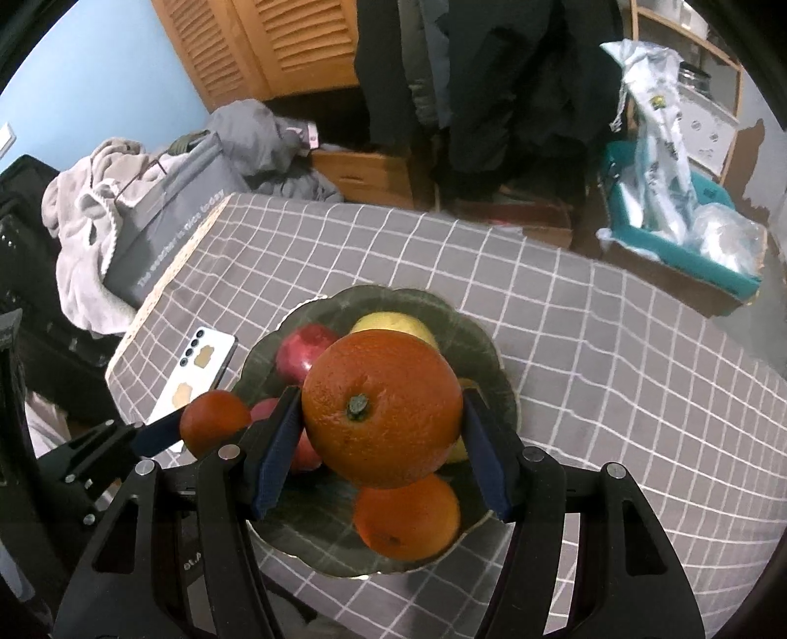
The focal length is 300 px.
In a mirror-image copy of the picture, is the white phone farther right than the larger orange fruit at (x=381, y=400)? yes
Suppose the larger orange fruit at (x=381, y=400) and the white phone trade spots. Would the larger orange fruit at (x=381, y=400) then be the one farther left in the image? yes
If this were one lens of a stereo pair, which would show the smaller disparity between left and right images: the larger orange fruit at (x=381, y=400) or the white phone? the white phone
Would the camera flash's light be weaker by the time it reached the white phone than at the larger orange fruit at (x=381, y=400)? yes
